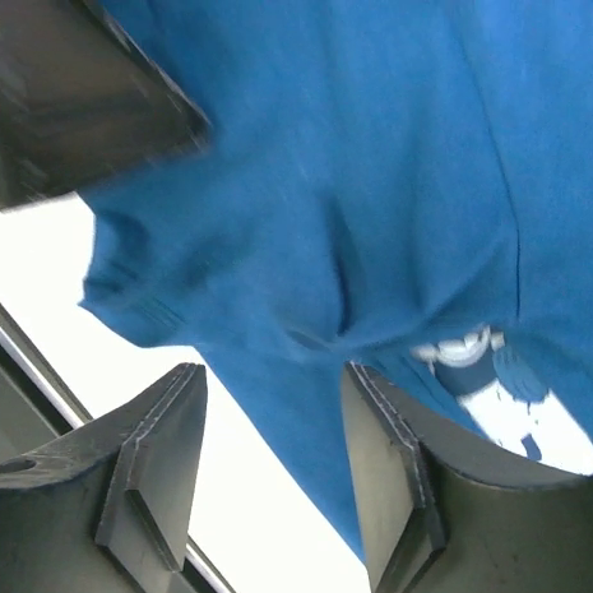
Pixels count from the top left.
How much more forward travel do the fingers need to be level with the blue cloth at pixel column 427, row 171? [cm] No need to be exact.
8
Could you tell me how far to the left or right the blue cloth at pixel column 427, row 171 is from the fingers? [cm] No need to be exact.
6 to the right
